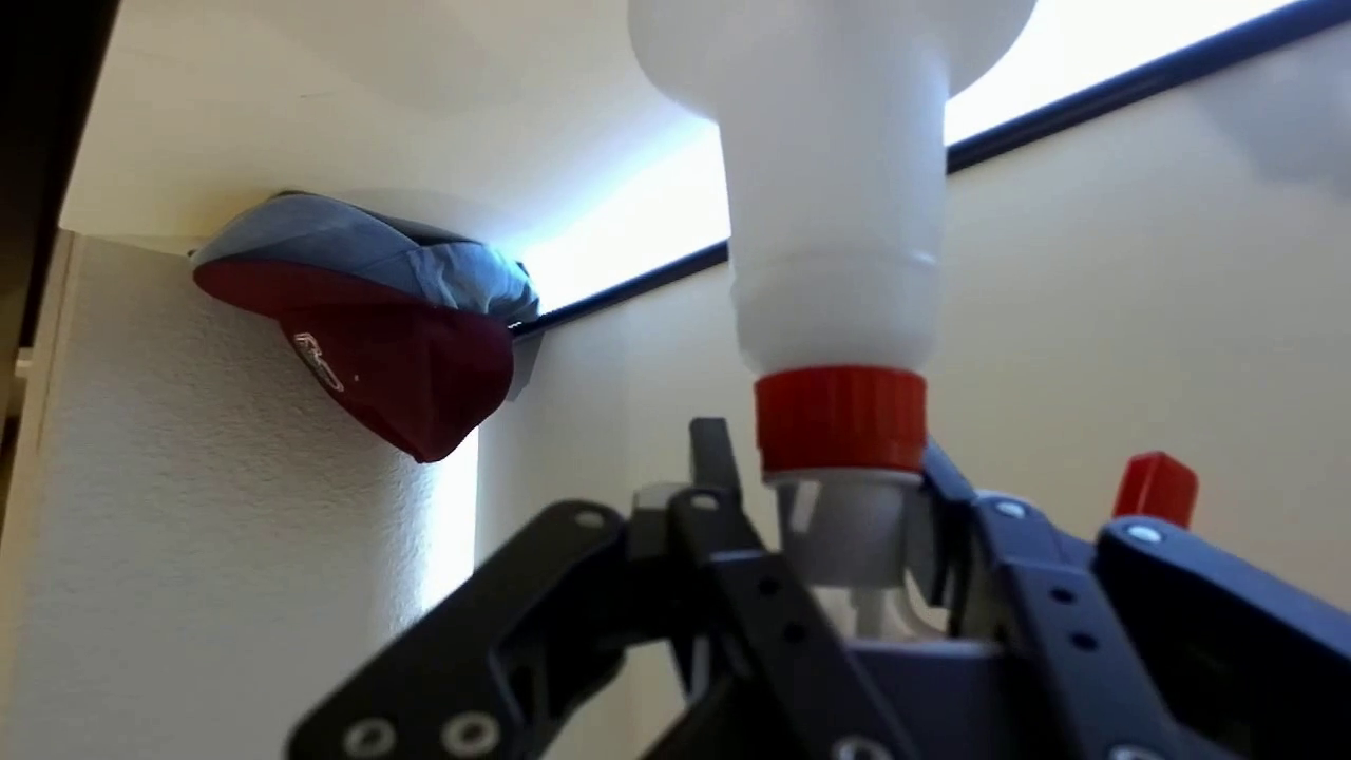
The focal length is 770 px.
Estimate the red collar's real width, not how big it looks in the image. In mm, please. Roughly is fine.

19

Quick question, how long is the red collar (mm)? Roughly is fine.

32

